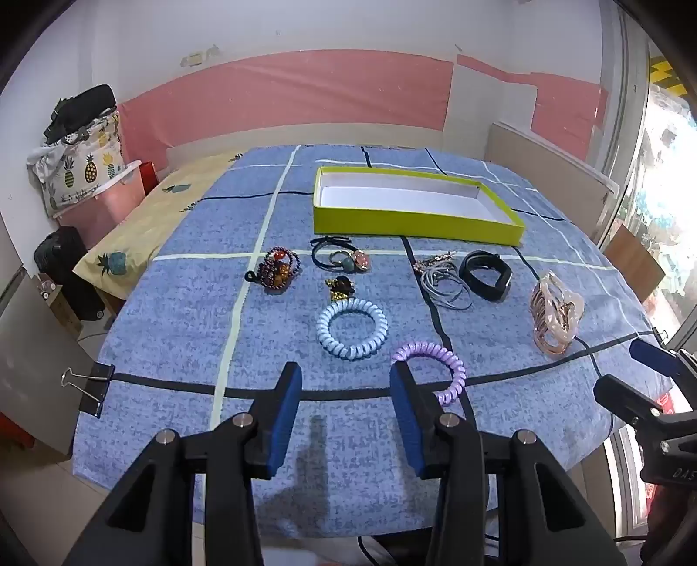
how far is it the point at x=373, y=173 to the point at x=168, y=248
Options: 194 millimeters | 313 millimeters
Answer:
313 millimeters
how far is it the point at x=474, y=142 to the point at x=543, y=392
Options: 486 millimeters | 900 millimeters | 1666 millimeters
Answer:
1666 millimeters
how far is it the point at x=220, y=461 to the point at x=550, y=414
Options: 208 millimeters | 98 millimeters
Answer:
208 millimeters
